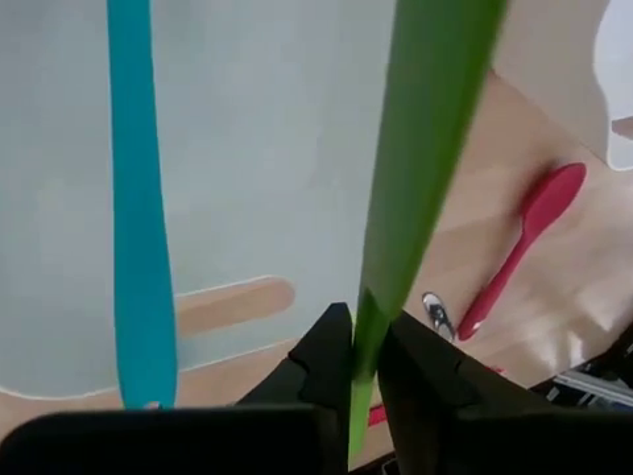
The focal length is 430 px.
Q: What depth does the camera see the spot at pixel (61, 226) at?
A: 18.5 cm.
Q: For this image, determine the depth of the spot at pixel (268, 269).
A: I'd estimate 25.5 cm.
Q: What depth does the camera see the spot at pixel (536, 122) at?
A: I'd say 25.7 cm.
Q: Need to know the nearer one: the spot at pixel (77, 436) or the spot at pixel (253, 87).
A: The spot at pixel (77, 436) is the nearer one.
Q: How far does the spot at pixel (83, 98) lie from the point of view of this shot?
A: Its depth is about 15.3 cm.
